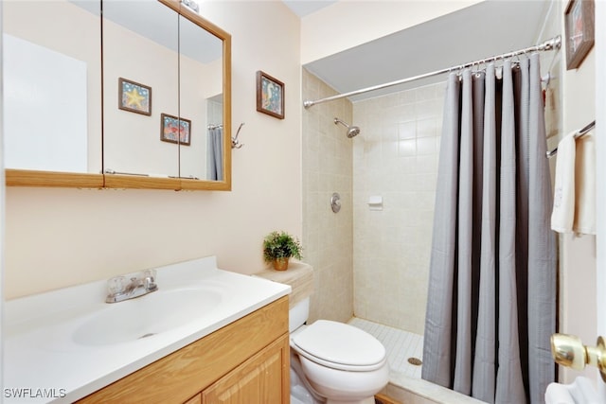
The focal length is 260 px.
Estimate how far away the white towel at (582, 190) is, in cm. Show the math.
Endpoints: (584, 134), (584, 234)
Real span ~ 28.1 cm
Span in pixels = 234 - 134 = 100 px
Distance = focal length * real span / span in pixels = 260 * 28.1 / 100 = 73.1 cm
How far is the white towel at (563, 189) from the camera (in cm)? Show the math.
Endpoints: (568, 134), (561, 233)
Real span ~ 29.3 cm
Span in pixels = sqrt((568 - 561)**2 + (233 - 134)**2) = 99 px
Distance = focal length * real span / span in pixels = 260 * 29.3 / 99 = 76.9 cm
